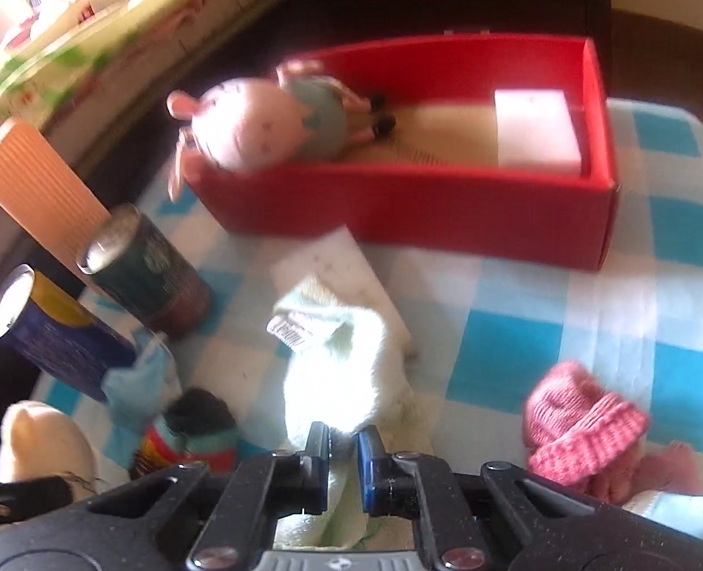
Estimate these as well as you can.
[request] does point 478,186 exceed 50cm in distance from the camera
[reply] No.
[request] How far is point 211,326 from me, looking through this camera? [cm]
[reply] 29.2cm or so.
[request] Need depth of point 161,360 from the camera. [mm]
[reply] It's roughly 241mm from the lens.
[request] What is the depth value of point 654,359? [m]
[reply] It's 0.180m away.
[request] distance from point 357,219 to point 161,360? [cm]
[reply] Around 15.2cm.
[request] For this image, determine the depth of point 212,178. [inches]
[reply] 11.0in, roughly.
